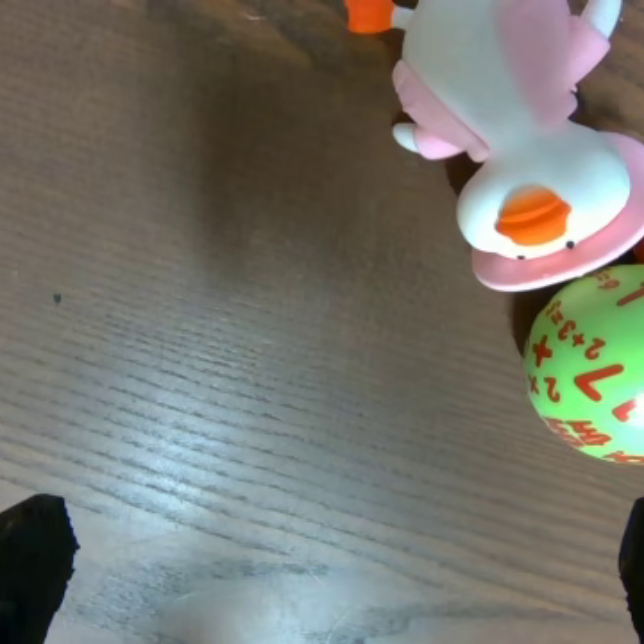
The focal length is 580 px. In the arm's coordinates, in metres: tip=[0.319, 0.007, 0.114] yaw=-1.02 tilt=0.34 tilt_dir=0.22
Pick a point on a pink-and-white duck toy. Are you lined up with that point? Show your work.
Pink-and-white duck toy: at (566, 194)
Spot straight below the gripper: (295, 368)
Gap right in the picture ≈ 0.075 m
Gap up in the picture ≈ 0.062 m
Picture right, in the arm's axes = (cos(yaw), sin(yaw)) = (cos(-1.02), sin(-1.02)) = (0.523, -0.852)
Picture up, in the arm's axes = (-sin(yaw), cos(yaw)) = (0.852, 0.523)
Move = gap right × picture right + gap up × picture up = 0.075 × (0.523, -0.852) + 0.062 × (0.852, 0.523) = (0.092, -0.031) m
Target = tip + move = (0.319, 0.007) + (0.092, -0.031) = (0.411, -0.024) m
Distance to move = √(0.092² + (-0.031)²) = 0.097 m
Lined up (within 0.02 m)? 0.097 ≥ 0.02, so no
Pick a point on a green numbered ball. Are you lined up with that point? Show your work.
Green numbered ball: at (632, 351)
Spot straight below the gripper: (295, 368)
Gap right in the picture ≈ 0.093 m
Gap up in the picture ≈ 0.017 m
Picture right, in the arm's axes = (cos(yaw), sin(yaw)) = (cos(-1.02), sin(-1.02)) = (0.523, -0.852)
Picture up, in the arm's axes = (-sin(yaw), cos(yaw)) = (0.852, 0.523)
Move = gap right × picture right + gap up × picture up = 0.093 × (0.523, -0.852) + 0.017 × (0.852, 0.523) = (0.063, -0.070) m
Target = tip + move = (0.319, 0.007) + (0.063, -0.070) = (0.382, -0.063) m
Distance to move = √(0.063² + (-0.070)²) = 0.094 m
Lined up (within 0.02 m)? 0.094 ≥ 0.02, so no
